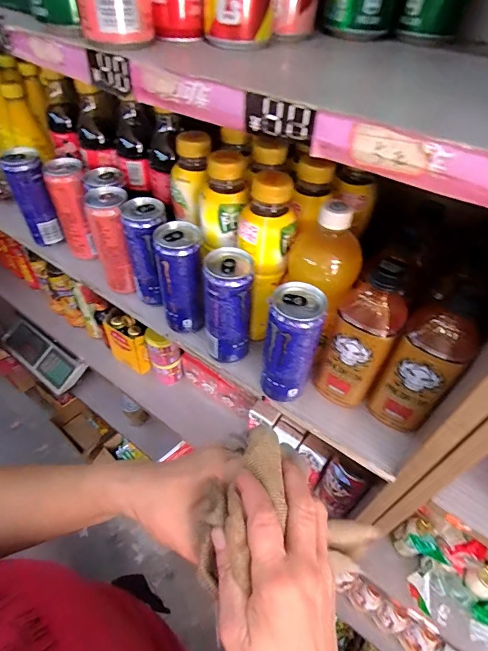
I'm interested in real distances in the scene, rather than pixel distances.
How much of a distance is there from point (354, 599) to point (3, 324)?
1298mm

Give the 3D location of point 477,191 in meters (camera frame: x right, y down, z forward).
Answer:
(0.125, -0.072, 0.207)

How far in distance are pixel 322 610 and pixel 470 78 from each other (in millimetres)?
484

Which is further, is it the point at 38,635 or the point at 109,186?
the point at 109,186

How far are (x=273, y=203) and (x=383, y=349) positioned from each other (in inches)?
7.13

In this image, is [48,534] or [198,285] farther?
[198,285]

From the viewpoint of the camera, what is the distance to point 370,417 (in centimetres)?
44.7

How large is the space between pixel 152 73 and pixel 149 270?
0.260 metres

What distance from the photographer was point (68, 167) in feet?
1.790

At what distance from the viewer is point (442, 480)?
1.170 feet

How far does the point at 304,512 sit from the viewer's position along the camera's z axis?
0.254 metres

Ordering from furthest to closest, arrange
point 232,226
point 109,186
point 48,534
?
point 109,186 > point 232,226 > point 48,534

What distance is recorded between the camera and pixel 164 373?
2.648 ft

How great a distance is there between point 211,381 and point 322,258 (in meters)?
0.463

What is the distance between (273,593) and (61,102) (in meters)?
0.679

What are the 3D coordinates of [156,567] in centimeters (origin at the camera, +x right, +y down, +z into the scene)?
(-28.2, 77.6, 117.3)

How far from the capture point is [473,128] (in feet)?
1.372

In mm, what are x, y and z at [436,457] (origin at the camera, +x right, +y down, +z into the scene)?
(175, 120, 342)

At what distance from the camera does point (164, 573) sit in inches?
45.62

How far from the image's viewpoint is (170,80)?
0.275 meters

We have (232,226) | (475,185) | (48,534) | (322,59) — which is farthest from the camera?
(232,226)

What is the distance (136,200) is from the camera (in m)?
0.478
